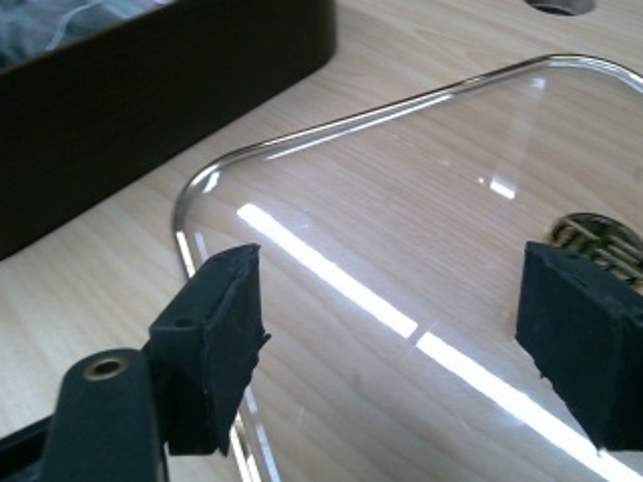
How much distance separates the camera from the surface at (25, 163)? 6.5 inches
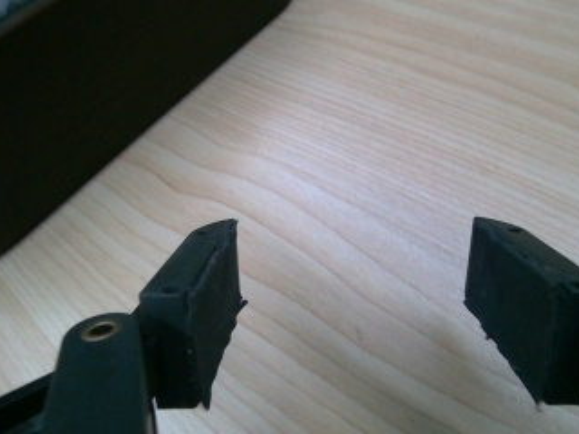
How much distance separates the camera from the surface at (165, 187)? 6.7 inches
